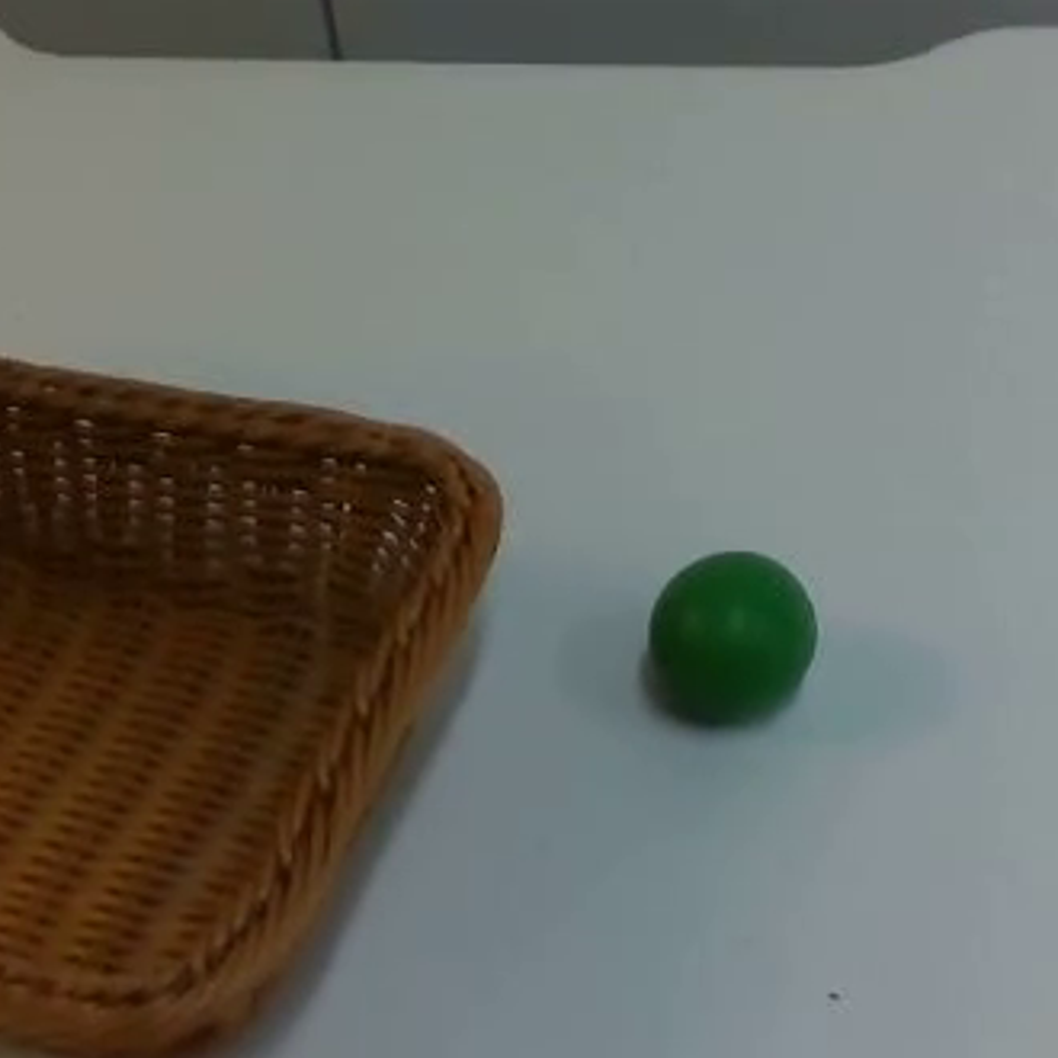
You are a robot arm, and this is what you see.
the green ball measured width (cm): 4
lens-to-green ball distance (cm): 50
